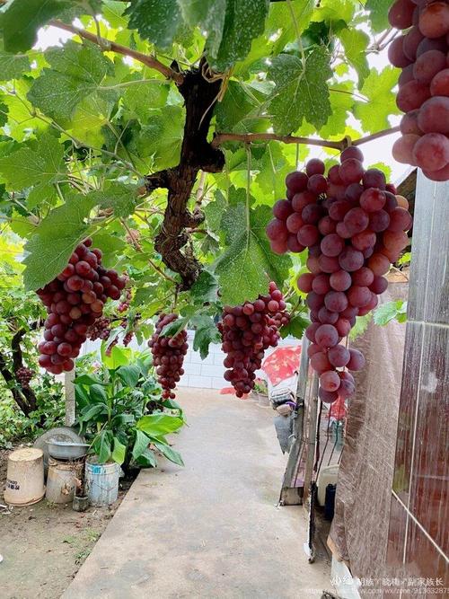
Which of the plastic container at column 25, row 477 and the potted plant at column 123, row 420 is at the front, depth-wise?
The plastic container.
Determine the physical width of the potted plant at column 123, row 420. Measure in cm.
About 72.2 centimetres.
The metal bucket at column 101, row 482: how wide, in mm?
About 253 millimetres.
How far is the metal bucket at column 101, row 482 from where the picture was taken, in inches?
About 166.6 inches.
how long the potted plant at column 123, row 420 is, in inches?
About 42.0 inches.
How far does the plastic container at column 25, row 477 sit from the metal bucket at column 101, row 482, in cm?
About 45.3 centimetres.
